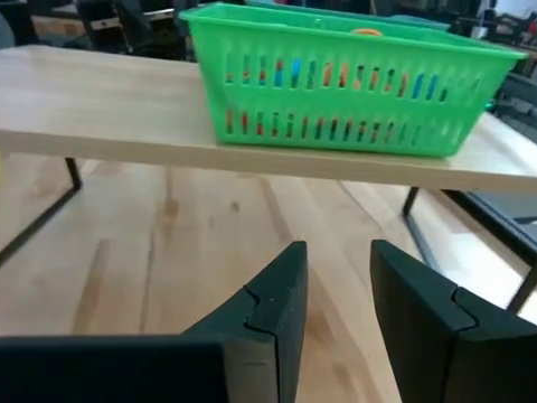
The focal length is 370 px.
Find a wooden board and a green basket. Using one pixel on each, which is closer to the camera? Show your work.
Wooden board: pixel (52, 101), depth ~ 21.6 cm
Green basket: pixel (316, 85), depth ~ 16.5 cm
Comparison: 16.5 < 21.6
Closer: green basket
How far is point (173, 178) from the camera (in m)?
0.438
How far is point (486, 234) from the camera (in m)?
0.420
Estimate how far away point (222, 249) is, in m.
0.335
